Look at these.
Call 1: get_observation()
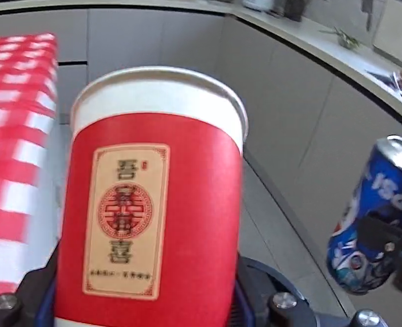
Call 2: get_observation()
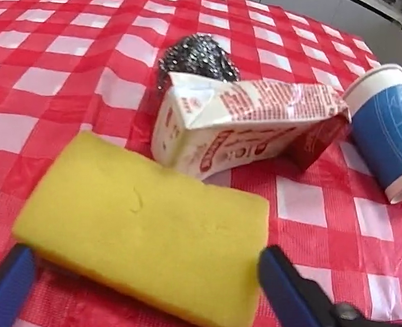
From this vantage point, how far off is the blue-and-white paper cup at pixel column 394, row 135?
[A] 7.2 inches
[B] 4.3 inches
A

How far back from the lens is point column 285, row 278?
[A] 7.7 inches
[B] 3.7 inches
B

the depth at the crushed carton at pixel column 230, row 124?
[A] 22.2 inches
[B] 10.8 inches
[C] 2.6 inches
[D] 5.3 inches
D

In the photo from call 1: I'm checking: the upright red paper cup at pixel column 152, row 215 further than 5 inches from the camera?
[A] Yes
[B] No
B

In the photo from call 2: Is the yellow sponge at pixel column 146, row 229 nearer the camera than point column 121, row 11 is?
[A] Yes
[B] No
A

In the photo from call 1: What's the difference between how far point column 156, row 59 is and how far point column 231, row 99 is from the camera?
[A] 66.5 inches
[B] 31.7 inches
A

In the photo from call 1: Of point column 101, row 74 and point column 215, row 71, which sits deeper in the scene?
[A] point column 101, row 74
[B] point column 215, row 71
B

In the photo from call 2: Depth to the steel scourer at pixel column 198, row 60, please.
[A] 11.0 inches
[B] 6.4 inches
B

